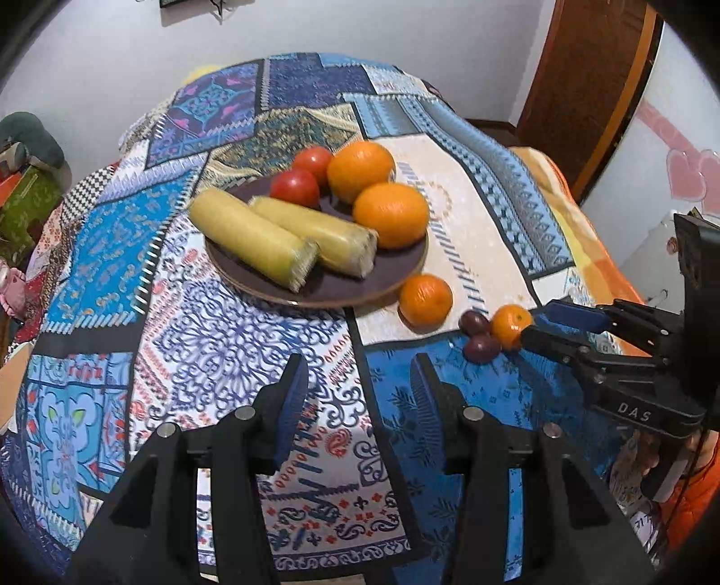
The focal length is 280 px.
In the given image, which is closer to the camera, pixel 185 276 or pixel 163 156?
pixel 185 276

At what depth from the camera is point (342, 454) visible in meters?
0.132

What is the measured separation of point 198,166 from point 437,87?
1.649m

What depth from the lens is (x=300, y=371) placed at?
0.344 feet

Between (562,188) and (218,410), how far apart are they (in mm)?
433

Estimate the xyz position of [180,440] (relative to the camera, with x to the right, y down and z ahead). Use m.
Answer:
(-0.054, 0.045, 0.060)

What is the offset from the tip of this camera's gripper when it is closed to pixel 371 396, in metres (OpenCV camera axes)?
(0.007, 0.030, 0.029)

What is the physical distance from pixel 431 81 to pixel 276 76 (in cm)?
136.4

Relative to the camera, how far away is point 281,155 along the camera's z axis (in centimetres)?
32.6

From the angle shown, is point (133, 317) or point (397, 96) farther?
point (397, 96)

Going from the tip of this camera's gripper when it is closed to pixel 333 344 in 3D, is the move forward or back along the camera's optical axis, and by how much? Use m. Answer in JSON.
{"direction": "forward", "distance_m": 0.048}

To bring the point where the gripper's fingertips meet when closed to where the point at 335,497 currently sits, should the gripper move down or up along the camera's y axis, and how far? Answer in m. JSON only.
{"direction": "down", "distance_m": 0.073}

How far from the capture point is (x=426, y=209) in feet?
0.705

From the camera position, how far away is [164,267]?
20.2 centimetres

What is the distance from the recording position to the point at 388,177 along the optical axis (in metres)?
0.239

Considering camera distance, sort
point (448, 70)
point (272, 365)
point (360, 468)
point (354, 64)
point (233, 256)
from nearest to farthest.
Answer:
point (360, 468)
point (272, 365)
point (233, 256)
point (354, 64)
point (448, 70)

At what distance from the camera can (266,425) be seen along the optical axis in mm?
73

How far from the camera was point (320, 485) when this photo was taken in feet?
0.385

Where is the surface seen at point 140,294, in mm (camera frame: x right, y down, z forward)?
(-194, 4, 187)

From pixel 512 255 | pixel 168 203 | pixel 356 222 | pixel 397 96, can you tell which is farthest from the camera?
pixel 397 96

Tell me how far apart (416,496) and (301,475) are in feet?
0.207

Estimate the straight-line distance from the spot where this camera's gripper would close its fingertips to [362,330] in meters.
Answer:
0.058

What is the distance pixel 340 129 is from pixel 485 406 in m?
0.390

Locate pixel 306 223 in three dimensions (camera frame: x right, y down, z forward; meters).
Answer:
(-0.040, -0.049, 0.196)

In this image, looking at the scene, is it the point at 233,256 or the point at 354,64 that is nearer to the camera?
the point at 233,256

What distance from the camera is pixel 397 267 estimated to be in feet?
0.710

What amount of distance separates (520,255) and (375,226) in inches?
5.91
